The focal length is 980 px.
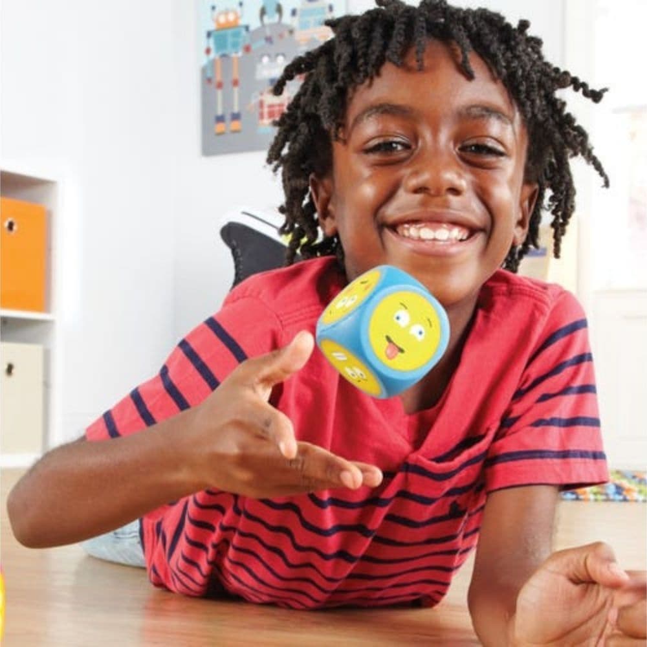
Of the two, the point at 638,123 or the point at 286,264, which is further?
the point at 638,123

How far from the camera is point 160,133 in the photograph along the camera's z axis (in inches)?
135

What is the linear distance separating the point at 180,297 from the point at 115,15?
0.96 meters

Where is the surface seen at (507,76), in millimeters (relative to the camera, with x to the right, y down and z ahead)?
(156, -209, 826)

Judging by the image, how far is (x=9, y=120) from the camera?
279cm

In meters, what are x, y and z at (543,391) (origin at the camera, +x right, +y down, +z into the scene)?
(0.19, 0.06, 0.85)

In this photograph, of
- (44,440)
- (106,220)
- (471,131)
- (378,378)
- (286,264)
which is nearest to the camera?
(378,378)

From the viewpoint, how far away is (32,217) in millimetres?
2561

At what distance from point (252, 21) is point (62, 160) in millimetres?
816

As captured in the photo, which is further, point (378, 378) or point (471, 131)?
point (471, 131)

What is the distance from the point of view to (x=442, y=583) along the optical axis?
0.92m

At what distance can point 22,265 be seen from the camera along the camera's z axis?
255 centimetres

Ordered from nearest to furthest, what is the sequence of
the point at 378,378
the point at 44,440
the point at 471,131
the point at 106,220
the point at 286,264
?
the point at 378,378, the point at 471,131, the point at 286,264, the point at 44,440, the point at 106,220

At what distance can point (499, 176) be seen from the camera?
31.8 inches

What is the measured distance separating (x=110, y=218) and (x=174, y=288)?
36cm

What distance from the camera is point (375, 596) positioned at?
92 cm

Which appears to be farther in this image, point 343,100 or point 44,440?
point 44,440

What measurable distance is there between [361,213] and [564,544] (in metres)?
0.75

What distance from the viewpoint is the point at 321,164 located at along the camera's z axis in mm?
912

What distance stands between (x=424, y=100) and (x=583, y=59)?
90.2 inches

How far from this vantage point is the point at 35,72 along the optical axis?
9.51 feet

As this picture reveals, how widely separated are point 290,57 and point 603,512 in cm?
196

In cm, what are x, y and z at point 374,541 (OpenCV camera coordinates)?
(4, 19, 85)
